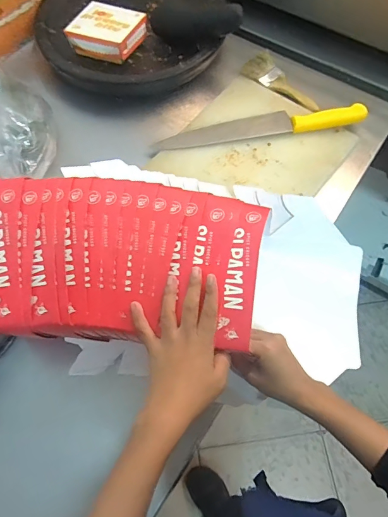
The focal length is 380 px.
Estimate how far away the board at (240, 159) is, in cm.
66.1
